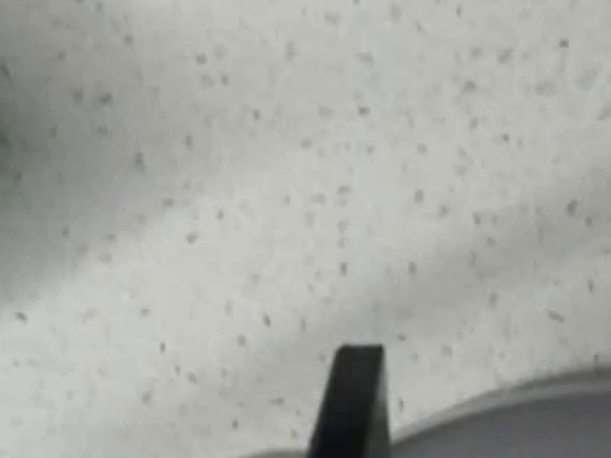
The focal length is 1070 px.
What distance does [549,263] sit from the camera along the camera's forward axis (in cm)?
23.9

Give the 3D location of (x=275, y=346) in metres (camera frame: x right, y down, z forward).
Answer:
(-0.007, 0.029, 0.262)

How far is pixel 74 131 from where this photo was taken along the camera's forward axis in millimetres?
265

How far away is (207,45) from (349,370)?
4.88 inches

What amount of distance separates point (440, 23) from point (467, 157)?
30mm

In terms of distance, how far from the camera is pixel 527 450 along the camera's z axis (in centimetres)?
24.7

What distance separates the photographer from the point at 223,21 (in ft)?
0.816

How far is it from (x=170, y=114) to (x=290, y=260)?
0.044 meters

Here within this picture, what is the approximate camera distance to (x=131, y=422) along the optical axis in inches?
10.93

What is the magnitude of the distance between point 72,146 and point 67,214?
0.66 inches

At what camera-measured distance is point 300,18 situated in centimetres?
24.4

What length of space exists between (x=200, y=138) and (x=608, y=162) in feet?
0.311

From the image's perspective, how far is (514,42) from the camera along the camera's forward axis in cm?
23.1

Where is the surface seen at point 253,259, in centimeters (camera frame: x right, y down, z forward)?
(-1.2, 0.7, 25.9)

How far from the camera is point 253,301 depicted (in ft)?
0.858

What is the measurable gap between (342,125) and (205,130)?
33mm

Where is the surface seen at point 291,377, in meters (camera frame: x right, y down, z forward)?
(-0.003, 0.036, 0.263)

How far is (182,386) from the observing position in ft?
0.891
